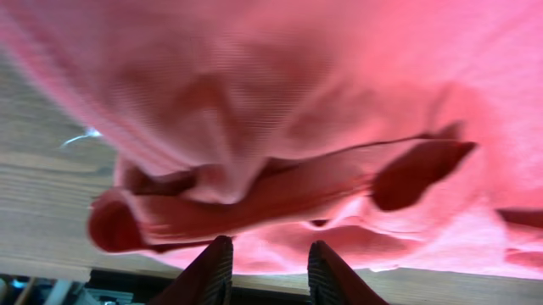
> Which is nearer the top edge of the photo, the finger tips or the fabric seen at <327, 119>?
the fabric seen at <327, 119>
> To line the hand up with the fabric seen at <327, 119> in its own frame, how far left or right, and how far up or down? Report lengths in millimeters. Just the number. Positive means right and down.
(21, -38)
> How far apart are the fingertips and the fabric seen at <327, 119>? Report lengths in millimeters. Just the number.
52
